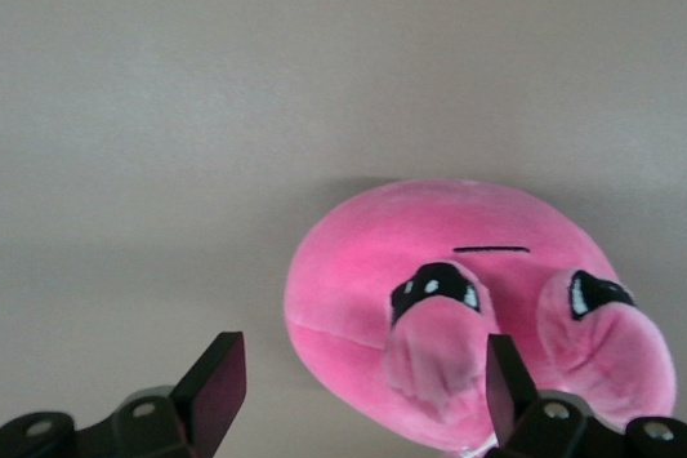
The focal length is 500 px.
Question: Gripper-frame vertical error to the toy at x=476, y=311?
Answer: Up: 10 mm.

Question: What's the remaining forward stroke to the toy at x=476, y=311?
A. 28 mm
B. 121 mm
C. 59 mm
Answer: A.

